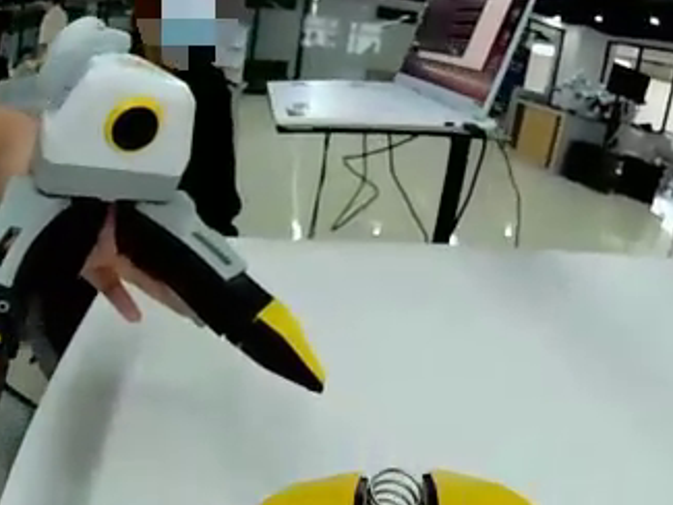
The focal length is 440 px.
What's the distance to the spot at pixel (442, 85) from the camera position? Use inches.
Looks like 23.7 in.
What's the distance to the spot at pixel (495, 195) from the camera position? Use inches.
Looks like 136.7 in.
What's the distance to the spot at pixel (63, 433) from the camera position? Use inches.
Looks like 8.8 in.
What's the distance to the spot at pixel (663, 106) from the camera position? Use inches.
Looks like 165.9 in.
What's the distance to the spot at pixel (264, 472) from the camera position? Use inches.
Looks like 8.7 in.
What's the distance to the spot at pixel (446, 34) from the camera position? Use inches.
Looks like 24.7 in.
